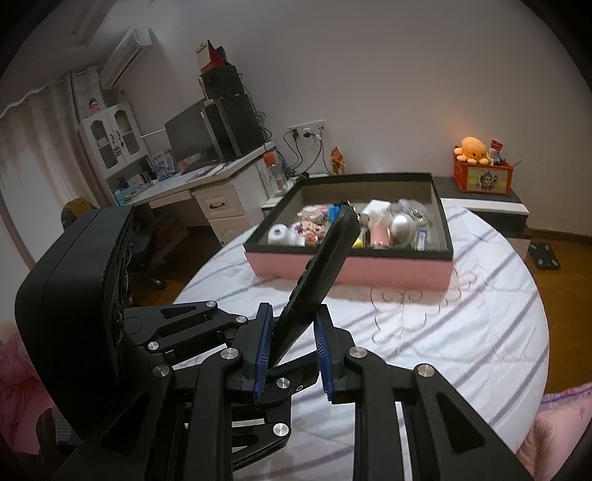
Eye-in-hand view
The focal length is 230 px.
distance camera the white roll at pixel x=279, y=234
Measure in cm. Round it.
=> Roughly 33 cm
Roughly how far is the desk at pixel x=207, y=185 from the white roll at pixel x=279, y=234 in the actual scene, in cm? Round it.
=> Roughly 94 cm
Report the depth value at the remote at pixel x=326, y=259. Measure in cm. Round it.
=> Roughly 10 cm
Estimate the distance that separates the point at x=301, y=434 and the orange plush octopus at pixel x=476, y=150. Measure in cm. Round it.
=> Roughly 123 cm
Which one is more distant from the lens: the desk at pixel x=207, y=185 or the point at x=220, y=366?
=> The desk at pixel x=207, y=185
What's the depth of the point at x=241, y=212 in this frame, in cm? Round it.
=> Roughly 116 cm
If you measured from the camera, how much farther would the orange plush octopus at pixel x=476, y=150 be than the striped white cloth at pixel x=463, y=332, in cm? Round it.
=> Roughly 56 cm
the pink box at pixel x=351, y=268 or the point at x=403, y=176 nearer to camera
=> The pink box at pixel x=351, y=268
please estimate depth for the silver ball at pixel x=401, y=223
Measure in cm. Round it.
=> Roughly 28 cm
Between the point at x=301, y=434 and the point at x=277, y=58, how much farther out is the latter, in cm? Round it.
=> Roughly 82 cm
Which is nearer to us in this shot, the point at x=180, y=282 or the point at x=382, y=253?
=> The point at x=382, y=253
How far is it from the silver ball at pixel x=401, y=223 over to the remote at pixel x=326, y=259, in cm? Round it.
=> Roughly 23 cm
